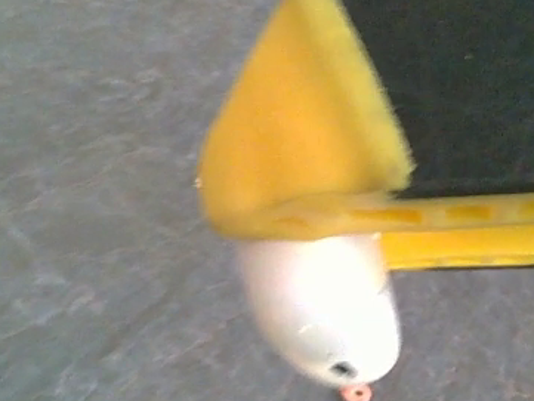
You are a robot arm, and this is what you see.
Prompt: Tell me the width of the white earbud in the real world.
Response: 2.4 cm

